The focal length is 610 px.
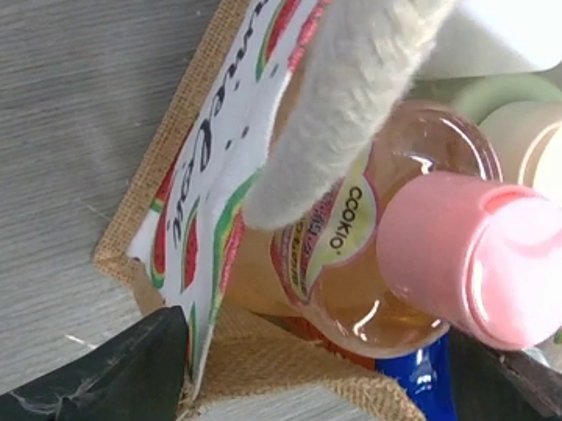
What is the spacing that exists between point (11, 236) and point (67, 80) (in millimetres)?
70

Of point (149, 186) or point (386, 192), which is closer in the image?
point (386, 192)

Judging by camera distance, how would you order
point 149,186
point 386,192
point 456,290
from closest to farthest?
point 456,290 < point 386,192 < point 149,186

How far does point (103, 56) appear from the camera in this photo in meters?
0.268

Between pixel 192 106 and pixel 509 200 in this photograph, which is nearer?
pixel 509 200

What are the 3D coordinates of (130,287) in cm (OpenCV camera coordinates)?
(-6.9, 3.6, 28.5)

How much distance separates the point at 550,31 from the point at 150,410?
12.8 centimetres

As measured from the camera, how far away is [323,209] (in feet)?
0.438

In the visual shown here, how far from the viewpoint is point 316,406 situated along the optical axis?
0.329m

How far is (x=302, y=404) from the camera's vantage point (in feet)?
1.069

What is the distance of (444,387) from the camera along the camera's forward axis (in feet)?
0.600

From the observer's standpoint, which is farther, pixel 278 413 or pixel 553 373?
pixel 278 413

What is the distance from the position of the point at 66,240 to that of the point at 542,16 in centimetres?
21.1

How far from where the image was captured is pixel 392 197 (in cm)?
12.7

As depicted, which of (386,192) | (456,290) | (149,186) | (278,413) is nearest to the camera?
(456,290)

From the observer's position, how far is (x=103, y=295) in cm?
28.2

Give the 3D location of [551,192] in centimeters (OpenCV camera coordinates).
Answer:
(7.5, -0.5, 16.5)

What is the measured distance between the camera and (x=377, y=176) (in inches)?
5.10

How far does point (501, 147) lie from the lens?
176mm

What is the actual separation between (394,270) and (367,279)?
0.015 metres

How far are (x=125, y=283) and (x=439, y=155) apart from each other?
18.8 centimetres

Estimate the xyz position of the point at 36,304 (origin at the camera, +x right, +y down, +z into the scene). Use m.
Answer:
(-0.107, 0.042, 0.273)

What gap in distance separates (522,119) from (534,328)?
94mm
